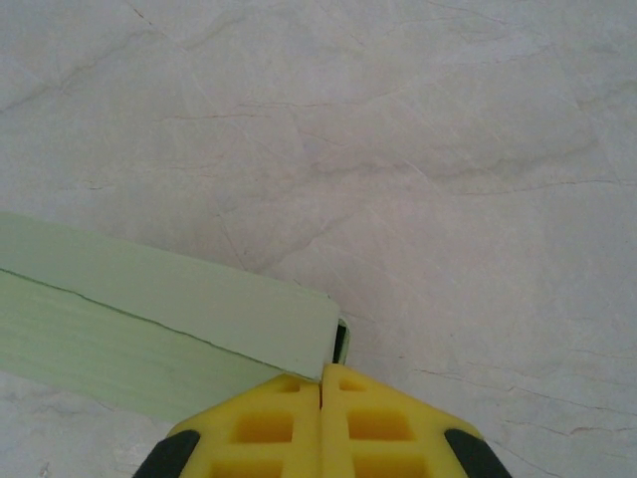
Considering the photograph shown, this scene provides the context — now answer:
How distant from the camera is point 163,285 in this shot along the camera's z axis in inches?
4.08

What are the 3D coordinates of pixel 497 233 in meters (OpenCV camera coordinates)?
(0.098, -0.004, 0.209)

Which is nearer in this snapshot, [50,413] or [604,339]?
[604,339]

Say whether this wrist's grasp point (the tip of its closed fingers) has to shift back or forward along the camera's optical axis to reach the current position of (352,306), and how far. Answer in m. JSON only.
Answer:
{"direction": "forward", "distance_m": 0.120}

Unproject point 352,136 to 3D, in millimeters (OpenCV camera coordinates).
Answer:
(22, -59, 223)

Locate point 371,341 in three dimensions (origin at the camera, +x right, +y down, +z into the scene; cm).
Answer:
(3.1, 5.4, 21.0)

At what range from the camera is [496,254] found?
0.208m

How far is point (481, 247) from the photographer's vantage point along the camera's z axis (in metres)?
0.209

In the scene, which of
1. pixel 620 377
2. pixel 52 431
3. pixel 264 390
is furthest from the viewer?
pixel 52 431

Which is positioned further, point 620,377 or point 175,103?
point 175,103

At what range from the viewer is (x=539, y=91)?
0.704 feet

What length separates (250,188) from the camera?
0.743 ft

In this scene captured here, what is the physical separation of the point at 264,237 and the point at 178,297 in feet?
0.402

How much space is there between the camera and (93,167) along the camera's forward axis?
9.39 inches

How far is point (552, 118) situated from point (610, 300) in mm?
101

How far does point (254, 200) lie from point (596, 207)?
185 mm

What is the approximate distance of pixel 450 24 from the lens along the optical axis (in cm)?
22.4

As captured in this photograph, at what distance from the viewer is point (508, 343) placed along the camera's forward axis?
20.2 centimetres

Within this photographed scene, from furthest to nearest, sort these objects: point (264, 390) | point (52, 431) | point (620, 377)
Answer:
point (52, 431) → point (620, 377) → point (264, 390)

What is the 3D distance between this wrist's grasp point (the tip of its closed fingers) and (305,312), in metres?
0.019

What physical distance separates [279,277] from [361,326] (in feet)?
0.173

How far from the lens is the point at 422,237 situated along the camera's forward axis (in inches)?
8.38

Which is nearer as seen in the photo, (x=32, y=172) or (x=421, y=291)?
(x=421, y=291)

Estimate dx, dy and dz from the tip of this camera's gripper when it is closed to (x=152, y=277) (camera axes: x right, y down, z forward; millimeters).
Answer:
(-45, -25, 13)

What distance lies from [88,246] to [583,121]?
242 millimetres

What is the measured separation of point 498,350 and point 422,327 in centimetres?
4.0

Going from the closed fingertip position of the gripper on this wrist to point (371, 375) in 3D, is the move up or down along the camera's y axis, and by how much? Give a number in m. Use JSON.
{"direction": "down", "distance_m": 0.037}
